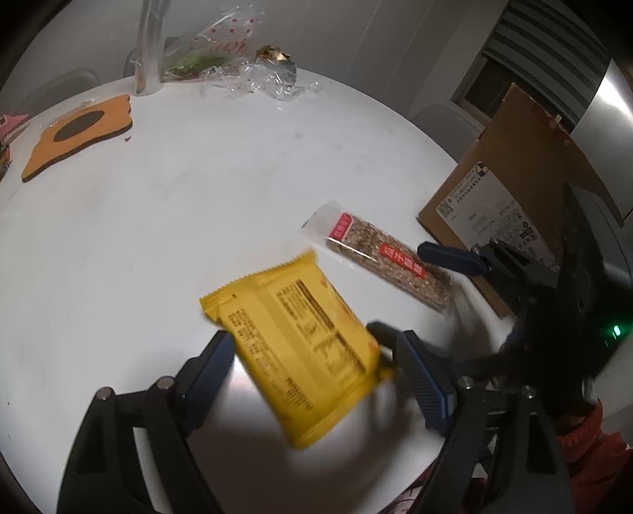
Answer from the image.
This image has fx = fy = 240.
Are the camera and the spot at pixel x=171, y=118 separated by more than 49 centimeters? No.
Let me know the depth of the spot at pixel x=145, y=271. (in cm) 12.8 centimeters.
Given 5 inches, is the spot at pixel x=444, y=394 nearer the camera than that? Yes.
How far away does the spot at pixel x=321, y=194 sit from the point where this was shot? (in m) 0.218 meters.
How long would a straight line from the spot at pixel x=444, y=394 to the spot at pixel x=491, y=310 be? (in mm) 209 millimeters.
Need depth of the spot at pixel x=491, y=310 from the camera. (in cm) 21.1 centimeters.
